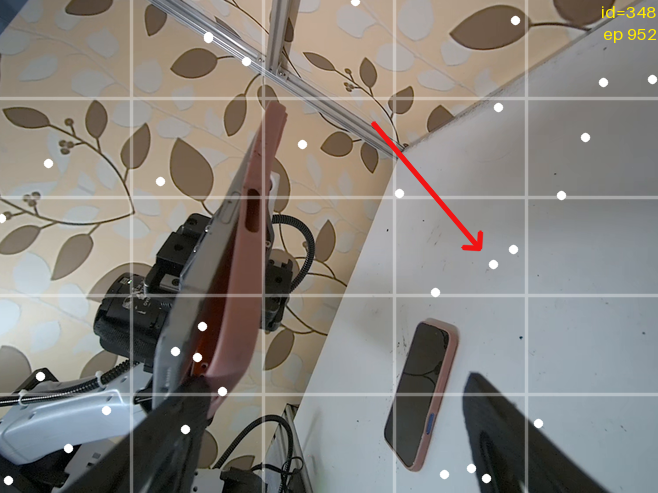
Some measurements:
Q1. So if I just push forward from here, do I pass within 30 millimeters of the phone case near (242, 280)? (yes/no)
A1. no

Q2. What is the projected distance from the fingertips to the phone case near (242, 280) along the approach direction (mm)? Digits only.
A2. 14

